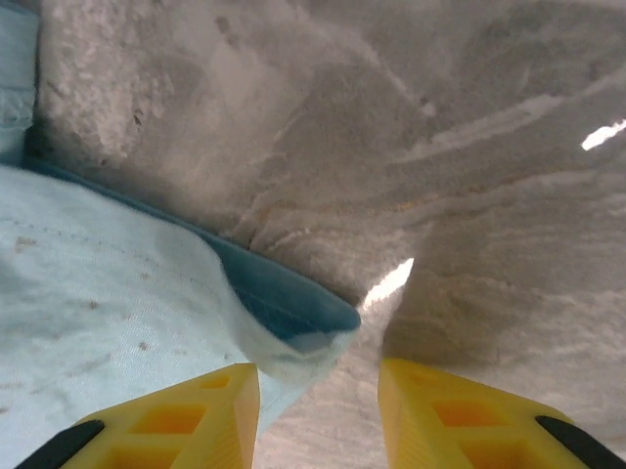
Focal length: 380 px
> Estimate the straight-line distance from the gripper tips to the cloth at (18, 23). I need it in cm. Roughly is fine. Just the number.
9
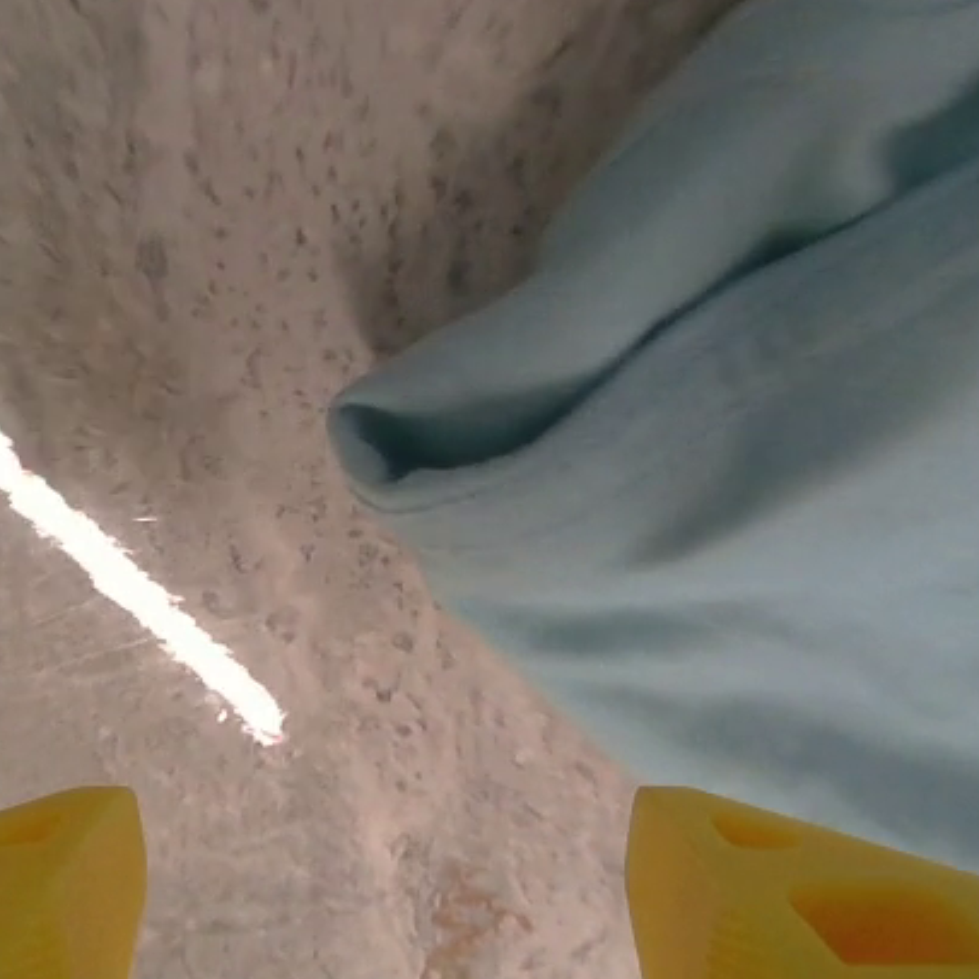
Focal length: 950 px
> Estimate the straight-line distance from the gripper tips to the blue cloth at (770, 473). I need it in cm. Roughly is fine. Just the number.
6
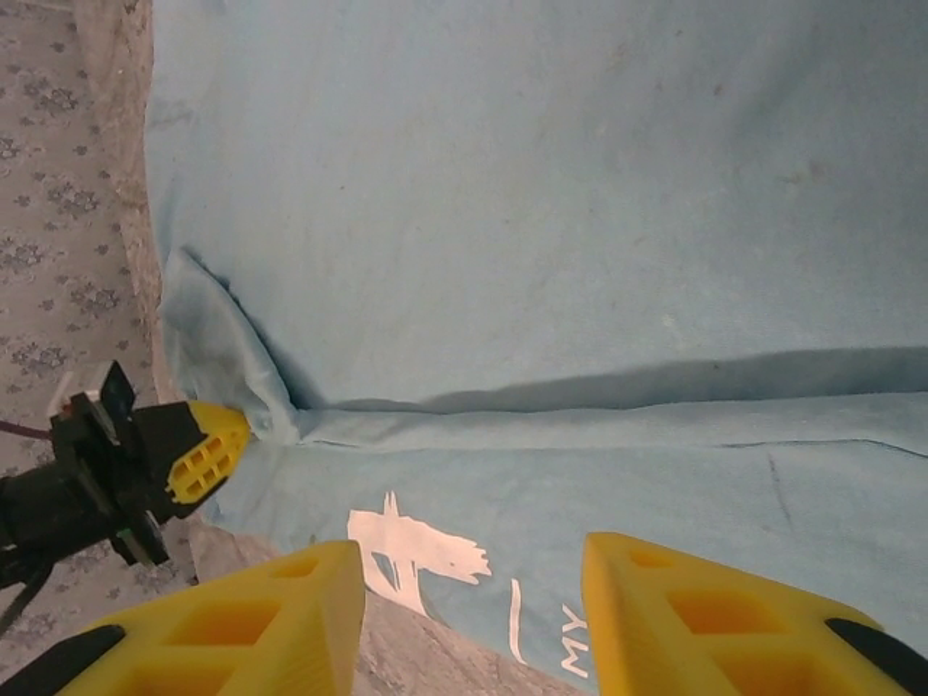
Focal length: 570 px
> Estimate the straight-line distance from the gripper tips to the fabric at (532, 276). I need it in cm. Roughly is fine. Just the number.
13
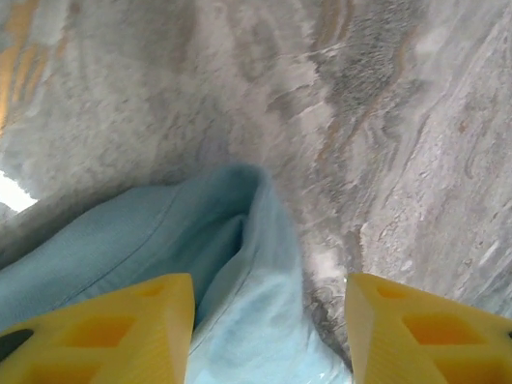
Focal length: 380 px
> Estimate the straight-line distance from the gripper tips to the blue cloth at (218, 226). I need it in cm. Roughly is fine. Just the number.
5
